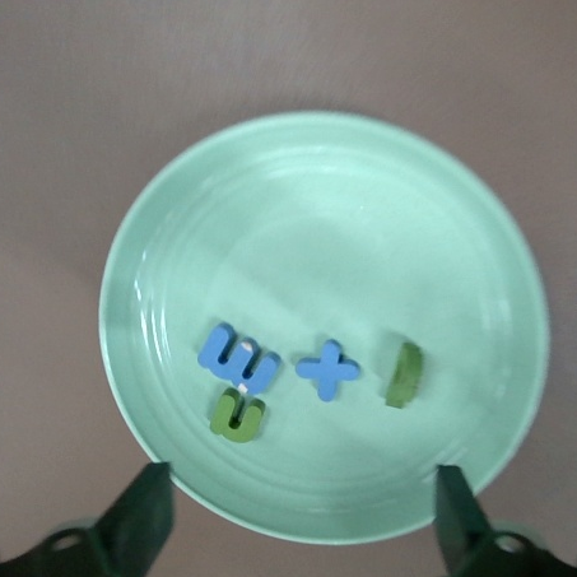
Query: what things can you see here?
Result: a plate, four small letter or symbol pieces, gripper fingers
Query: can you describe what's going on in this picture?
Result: a round, pale green plate sits on a plain brownish surface, seen from above. a few small blue and green pieces lie on it, some shaped like letters and one like a plus sign. two dark gripper fingers poke in from the bottom corners.
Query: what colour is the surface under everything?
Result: greyish brown
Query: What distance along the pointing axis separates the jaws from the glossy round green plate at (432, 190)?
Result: 6 centimeters.
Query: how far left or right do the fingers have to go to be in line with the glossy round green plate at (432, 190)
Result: Just about 5 centimeters to the right.
